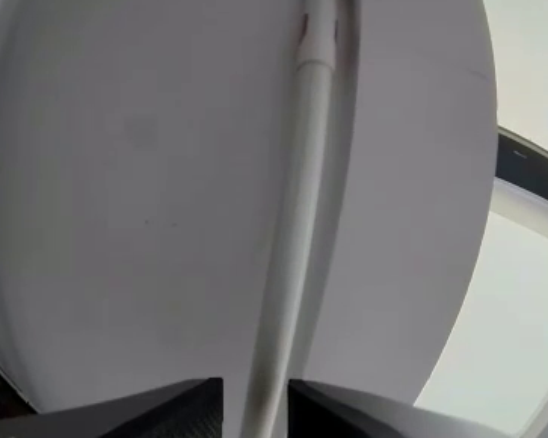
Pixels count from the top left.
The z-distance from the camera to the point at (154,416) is five centimetres.
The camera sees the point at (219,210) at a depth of seventeen centimetres.
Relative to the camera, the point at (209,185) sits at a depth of seventeen centimetres.
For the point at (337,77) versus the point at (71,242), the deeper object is the point at (71,242).
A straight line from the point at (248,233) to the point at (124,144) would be fourteen centimetres long.
